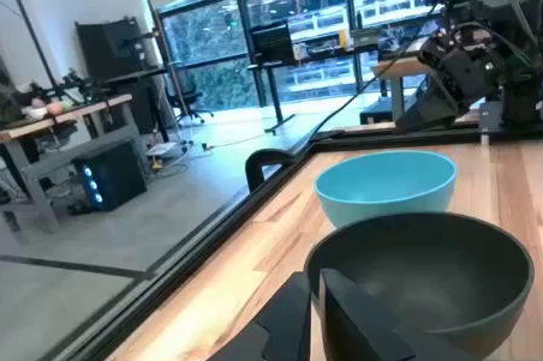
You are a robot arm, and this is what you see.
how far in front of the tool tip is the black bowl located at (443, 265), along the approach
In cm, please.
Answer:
That'd be 19.1 cm.
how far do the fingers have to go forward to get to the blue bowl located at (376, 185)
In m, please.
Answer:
Looks like 0.375 m.
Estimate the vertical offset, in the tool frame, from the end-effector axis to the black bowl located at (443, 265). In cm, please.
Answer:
The gripper should go 8.9 cm down.
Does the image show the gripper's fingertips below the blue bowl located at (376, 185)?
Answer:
Yes.
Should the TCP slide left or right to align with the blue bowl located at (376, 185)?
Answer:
That's right.
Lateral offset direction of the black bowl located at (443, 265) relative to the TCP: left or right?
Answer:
Should be right.
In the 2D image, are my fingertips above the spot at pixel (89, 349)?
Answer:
Yes.
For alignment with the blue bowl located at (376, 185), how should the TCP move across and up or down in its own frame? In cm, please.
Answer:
Move 11.5 cm right and 6.9 cm down.
